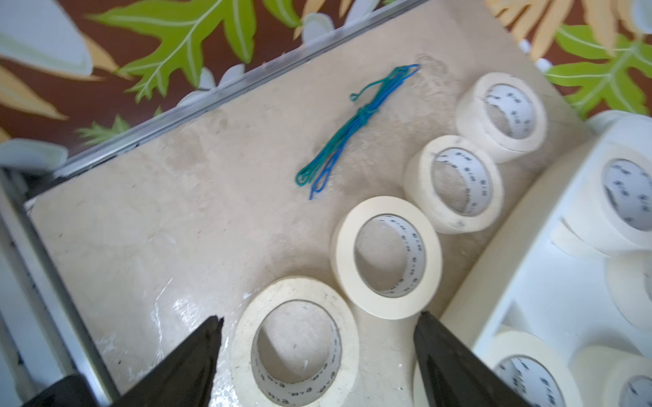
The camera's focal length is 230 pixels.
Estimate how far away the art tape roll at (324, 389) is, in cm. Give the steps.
True size ≈ 11.3 cm
Opposite edges: (233, 341), (358, 341)
Apparent size = 358 − 233 = 125 px
Depth = focal length × true size / apparent size = 230 × 11.3 / 125 = 20.8 cm
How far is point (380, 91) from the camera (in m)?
0.30
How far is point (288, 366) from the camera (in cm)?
23.2
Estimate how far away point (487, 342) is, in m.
0.18
